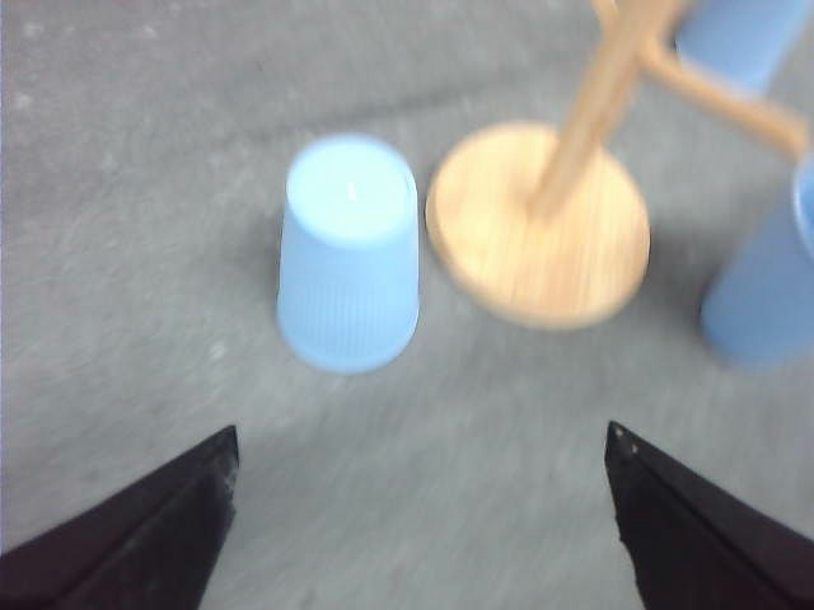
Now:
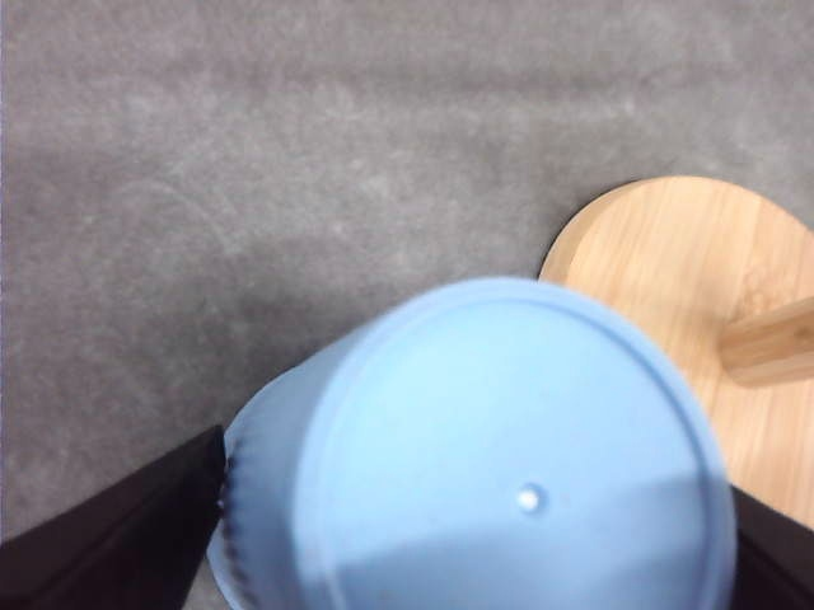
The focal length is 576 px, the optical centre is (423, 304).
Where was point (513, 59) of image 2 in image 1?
[395, 96]
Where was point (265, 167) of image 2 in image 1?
[275, 175]
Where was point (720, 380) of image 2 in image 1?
[528, 223]
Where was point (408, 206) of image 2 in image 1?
hidden
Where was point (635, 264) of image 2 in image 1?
[473, 178]
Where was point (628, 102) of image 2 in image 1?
[466, 101]
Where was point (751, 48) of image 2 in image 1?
[541, 54]
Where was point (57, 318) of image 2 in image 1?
[197, 255]
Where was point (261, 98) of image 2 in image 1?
[266, 145]
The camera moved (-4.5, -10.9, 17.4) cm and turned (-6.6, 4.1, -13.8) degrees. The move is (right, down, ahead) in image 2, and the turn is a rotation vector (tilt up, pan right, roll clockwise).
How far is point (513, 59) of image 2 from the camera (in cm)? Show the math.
In image 1: (395, 96)
Lens distortion: small
With the camera's turn undone = (395, 96) rotated by (6.6, -4.1, 13.8) degrees = (413, 11)
Shift in x = 413 − 513 = -100 px
Pixels from centre = 413 − 423 = -10 px
Depth = (focal length × move right − pixels from centre × move ahead) ÷ shift = (576 × (-4.5) − (-10) × 17.4) ÷ (-100) = (-2592 − (-174)) ÷ (-100) = -2418 ÷ (-100) = 24.2 cm
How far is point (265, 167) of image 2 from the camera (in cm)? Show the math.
In image 1: (275, 175)
Lens distortion: small
With the camera's turn undone = (275, 175) rotated by (6.6, -4.1, 13.8) degrees = (270, 61)
Shift in y = 61 − 167 = -106 px
Pixels from centre = 61 − 304 = -243 px
Depth = (focal length × move down − pixels from centre × move ahead) ÷ shift = (576 × (-10.9) − (-243) × 17.4) ÷ (-106) = (-6278.4 − (-4228.2)) ÷ (-106) = -2050.2 ÷ (-106) = 19.3 cm
